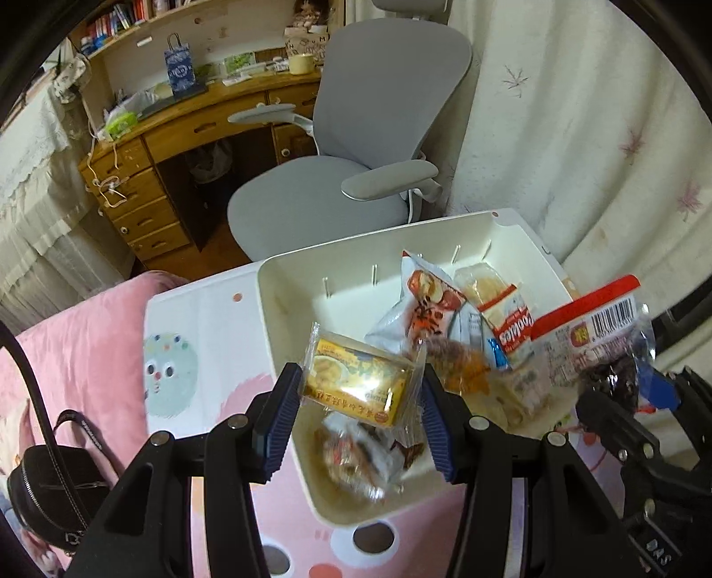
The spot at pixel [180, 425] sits 9.8 inches from the camera.
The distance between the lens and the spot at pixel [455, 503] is 8.4 inches.
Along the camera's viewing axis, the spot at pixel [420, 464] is 8.1 inches out.
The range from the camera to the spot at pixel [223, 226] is 52.3 inches.
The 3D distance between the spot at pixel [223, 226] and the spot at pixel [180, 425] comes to 51.8 inches.
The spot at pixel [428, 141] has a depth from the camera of 24.2 inches.
